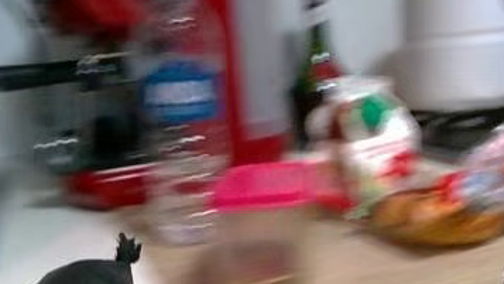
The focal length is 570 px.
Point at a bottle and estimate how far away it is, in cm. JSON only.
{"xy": [178, 41], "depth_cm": 42.4}
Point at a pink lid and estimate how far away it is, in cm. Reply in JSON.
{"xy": [263, 185], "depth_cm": 35.5}
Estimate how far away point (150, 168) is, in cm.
45.9
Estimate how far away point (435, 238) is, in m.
0.378
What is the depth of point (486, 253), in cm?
39.4
